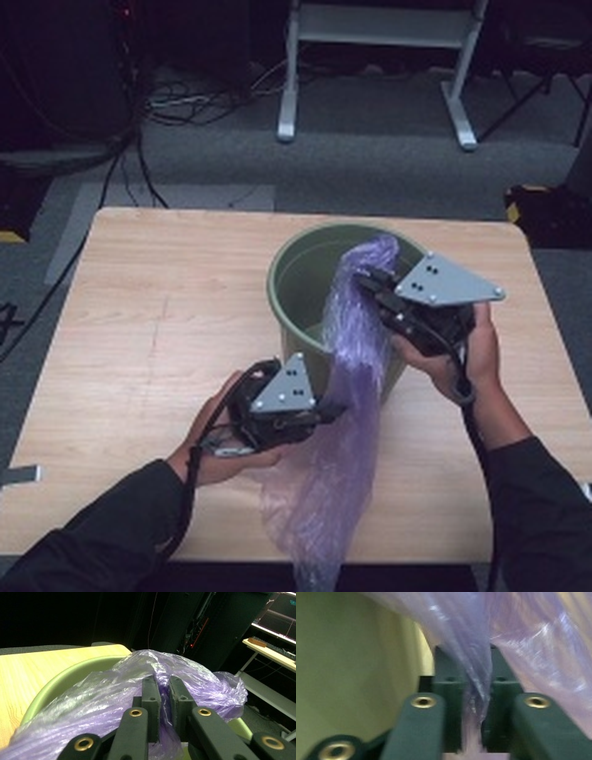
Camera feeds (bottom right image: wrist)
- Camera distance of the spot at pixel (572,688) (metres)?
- Looks like 0.216 metres.
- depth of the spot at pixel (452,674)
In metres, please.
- Roughly 0.088 metres from the viewpoint.
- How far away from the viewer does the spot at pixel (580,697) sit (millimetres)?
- 217 millimetres.
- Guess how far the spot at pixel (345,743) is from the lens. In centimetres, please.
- It's about 6.3 centimetres away.
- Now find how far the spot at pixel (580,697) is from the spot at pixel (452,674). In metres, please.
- 0.173 metres
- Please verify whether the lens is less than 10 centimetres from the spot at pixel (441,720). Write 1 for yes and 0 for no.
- 1
